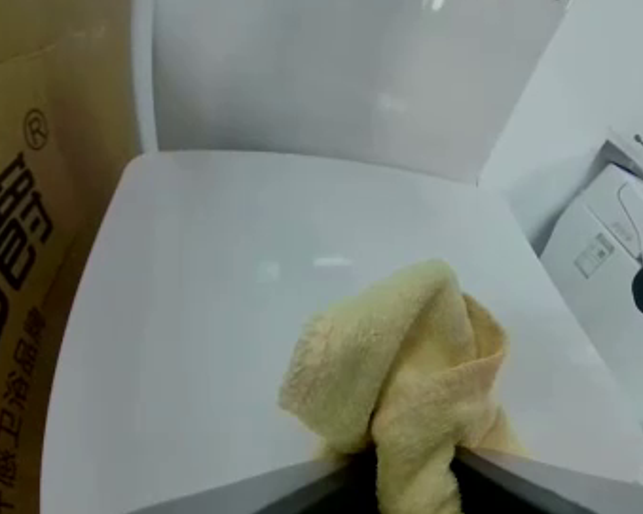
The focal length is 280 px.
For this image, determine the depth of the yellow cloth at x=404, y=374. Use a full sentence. The estimated depth of the yellow cloth at x=404, y=374 from the camera is 3.5 inches.
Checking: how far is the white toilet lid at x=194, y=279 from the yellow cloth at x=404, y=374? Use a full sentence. The real-world distance between the white toilet lid at x=194, y=279 and the yellow cloth at x=404, y=374 is approximately 4.9 inches.
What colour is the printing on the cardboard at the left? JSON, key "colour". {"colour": "black"}
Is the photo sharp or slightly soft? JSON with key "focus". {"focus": "slightly soft"}
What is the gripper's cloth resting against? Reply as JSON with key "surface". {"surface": "smooth, glossy lid-like panel"}
